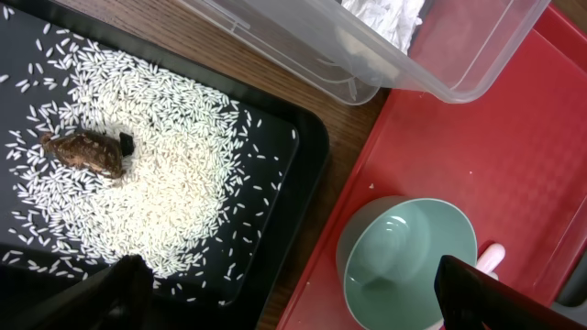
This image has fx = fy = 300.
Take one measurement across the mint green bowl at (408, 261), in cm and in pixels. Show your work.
Physical size ≈ 11.9 cm
Edge pixels: (336, 263), (477, 263)
Size in pixels = 477 - 336 = 141 px
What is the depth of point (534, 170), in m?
0.304
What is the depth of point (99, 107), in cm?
19.6
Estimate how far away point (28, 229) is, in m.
0.201
